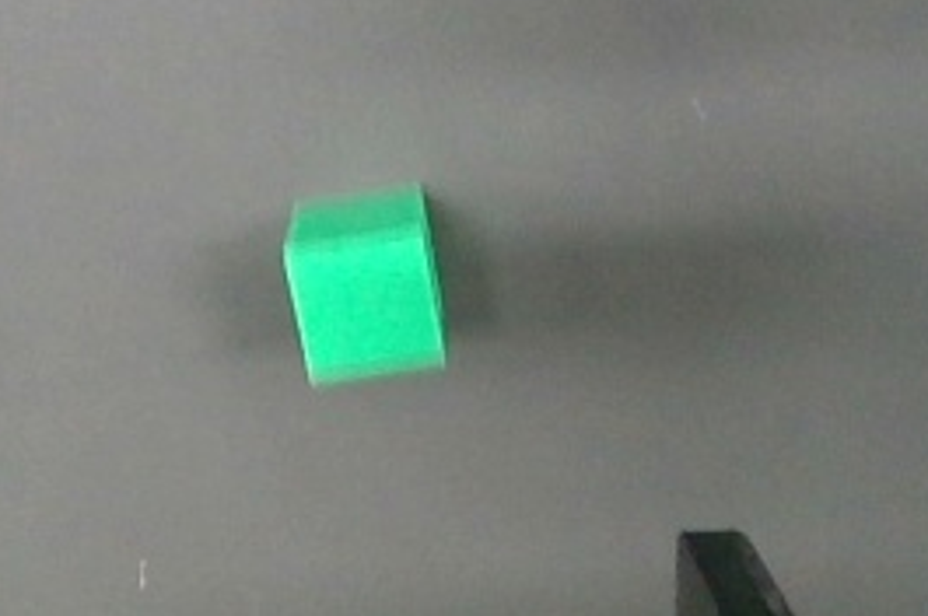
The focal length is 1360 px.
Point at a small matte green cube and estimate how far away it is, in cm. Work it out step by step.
Location: (355, 253)
Edge pixels: (349, 198), (377, 374)
Size in pixels = sqrt((377 - 349)^2 + (374 - 198)^2) = 178 px
Real size: about 4.7 cm
Distance from the camera = focal length * real size / size in pixels = 1360 * 4.7 / 178 = 35.9 cm
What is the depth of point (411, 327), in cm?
34.1
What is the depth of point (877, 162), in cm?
35.7
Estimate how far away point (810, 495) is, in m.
0.39
